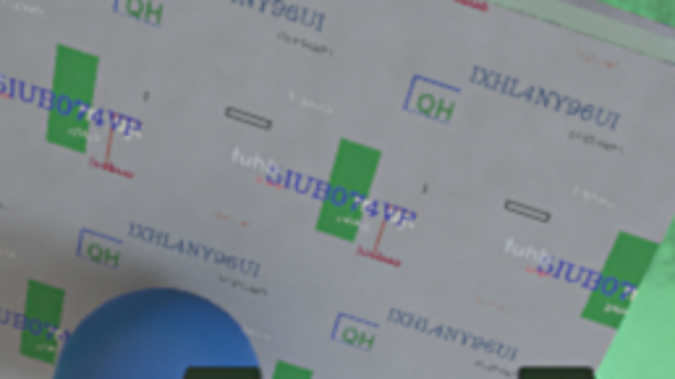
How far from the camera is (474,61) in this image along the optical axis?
0.20m

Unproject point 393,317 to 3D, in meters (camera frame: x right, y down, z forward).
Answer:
(0.011, 0.026, 0.226)

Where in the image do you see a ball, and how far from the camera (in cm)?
(137, 375), 20.1 cm

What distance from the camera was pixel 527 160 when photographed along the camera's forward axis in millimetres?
204

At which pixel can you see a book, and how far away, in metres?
(276,184), 0.217 metres

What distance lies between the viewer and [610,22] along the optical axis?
0.21 meters

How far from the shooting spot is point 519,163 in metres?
0.20

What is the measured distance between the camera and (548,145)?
0.20 meters

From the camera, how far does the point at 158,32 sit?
207mm

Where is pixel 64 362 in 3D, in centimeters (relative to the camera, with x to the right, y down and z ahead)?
(-5.0, 3.2, 21.0)

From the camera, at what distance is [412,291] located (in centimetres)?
22.2

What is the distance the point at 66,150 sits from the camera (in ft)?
0.73
